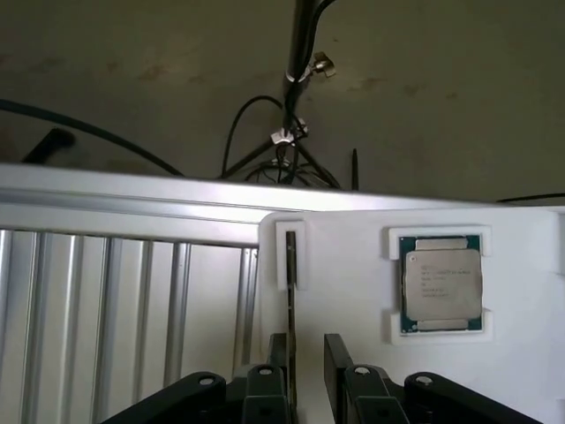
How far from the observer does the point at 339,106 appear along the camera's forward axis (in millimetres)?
1057

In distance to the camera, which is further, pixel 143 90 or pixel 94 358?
pixel 143 90

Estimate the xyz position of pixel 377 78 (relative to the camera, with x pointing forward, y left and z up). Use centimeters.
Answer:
(106.7, -29.5, 42.6)

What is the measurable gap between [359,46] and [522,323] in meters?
1.06

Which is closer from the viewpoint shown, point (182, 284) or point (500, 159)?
point (182, 284)

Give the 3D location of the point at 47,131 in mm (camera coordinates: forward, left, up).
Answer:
(1011, 690, 250)

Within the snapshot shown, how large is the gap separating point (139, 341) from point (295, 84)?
303mm

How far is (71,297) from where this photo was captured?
7.84 inches

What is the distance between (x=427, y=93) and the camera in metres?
1.07

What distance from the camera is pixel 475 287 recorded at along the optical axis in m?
0.18

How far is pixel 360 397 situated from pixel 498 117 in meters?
1.24

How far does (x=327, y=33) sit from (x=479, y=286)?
3.518 feet

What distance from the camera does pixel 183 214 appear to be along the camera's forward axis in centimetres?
20.2

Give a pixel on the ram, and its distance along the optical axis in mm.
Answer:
(290, 266), 175 mm

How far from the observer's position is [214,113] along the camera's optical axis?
1.04 m

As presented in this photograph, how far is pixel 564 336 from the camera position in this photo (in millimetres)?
199

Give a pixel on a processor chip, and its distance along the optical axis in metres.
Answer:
[439, 283], 0.185 metres

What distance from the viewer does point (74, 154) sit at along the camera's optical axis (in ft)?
3.29

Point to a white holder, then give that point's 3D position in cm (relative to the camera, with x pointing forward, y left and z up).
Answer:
(344, 292), at (19.4, -3.5, -4.3)
